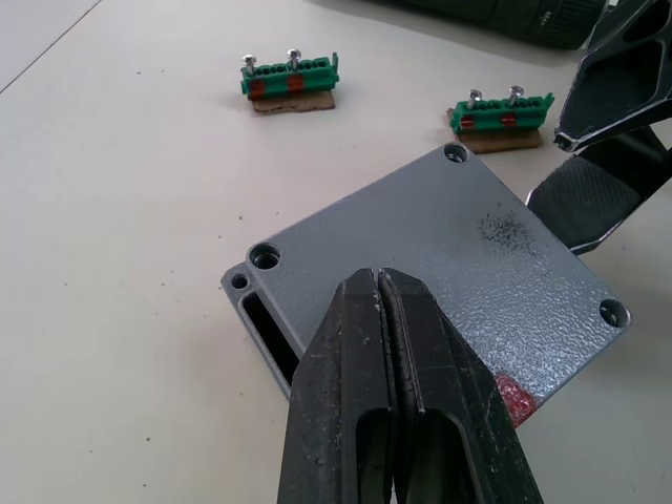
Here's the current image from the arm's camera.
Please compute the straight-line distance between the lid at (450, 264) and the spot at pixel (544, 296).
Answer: 2.5 cm
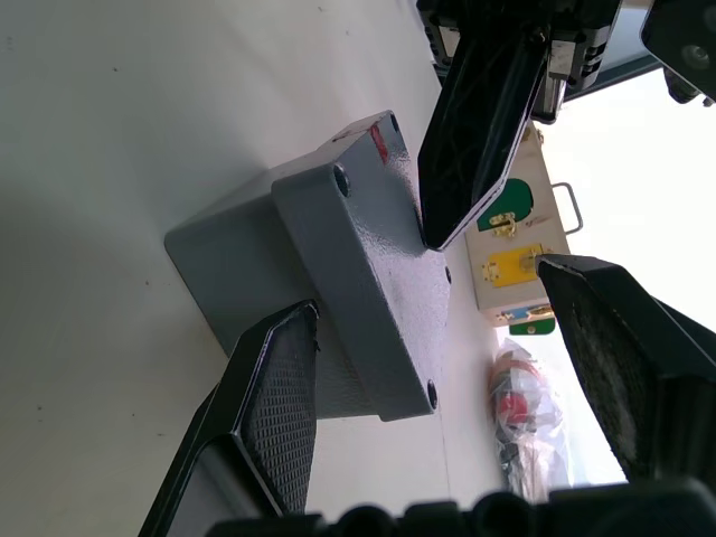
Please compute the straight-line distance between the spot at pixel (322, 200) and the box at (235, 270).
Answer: 3.2 cm
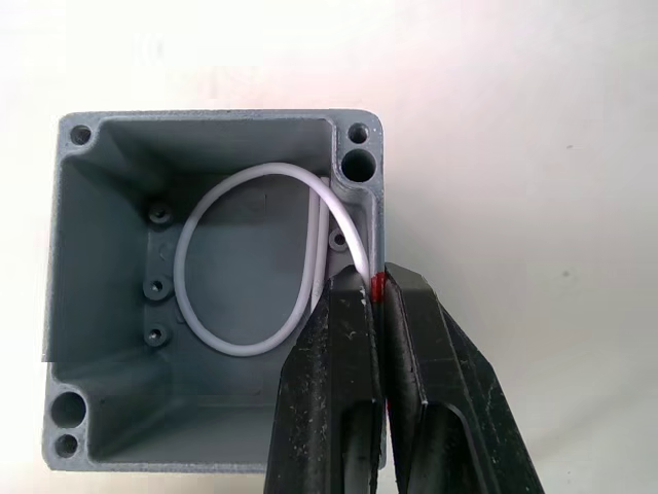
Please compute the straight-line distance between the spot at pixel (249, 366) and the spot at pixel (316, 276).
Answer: 3.4 cm
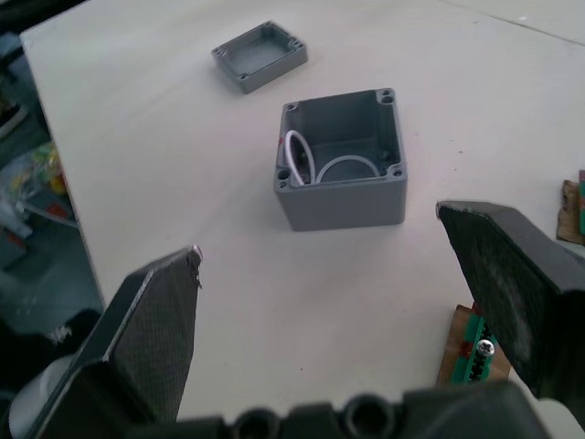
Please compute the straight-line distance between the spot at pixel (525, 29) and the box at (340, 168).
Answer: 22.1 cm
